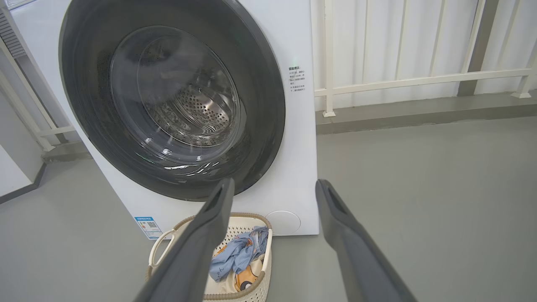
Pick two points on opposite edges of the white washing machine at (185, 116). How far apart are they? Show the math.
True size ≈ 55.2 cm
Edge pixels: (70, 120), (313, 113)
Size in pixels = √((313 - 70)² + (120 - 113)²) = 243 px
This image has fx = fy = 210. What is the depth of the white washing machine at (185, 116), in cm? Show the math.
Depth = focal length · true size / size in pixels = 210 · 55.2 / 243 = 47.7 cm
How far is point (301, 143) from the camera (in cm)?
46.0
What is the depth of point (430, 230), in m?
0.565
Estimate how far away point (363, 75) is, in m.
1.153
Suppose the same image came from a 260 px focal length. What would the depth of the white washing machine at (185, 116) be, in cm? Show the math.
Depth = focal length · true size / size in pixels = 260 · 55.2 / 243 = 59.1 cm
